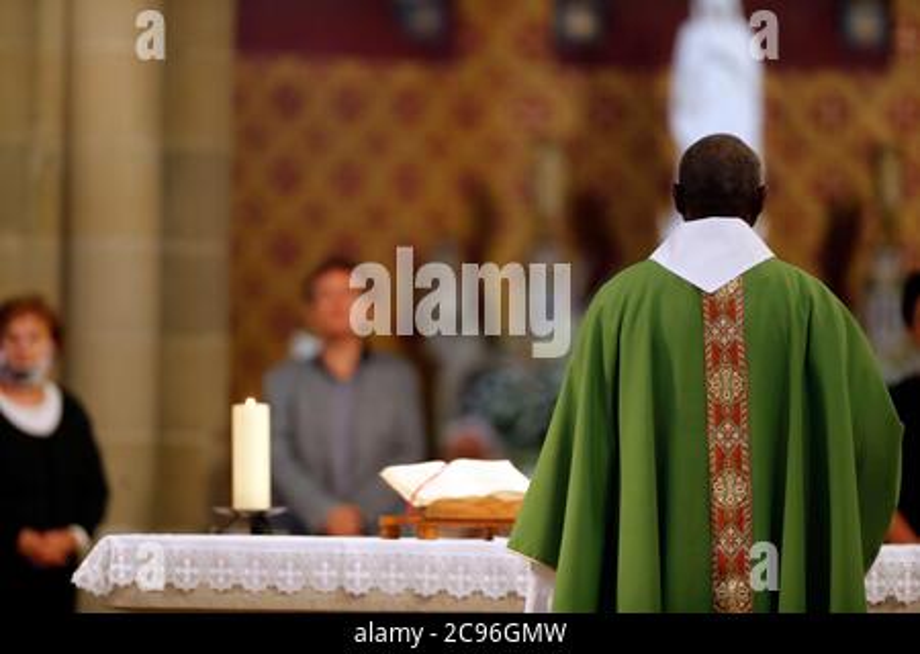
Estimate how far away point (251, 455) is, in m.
8.972
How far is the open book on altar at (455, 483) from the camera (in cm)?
880.5
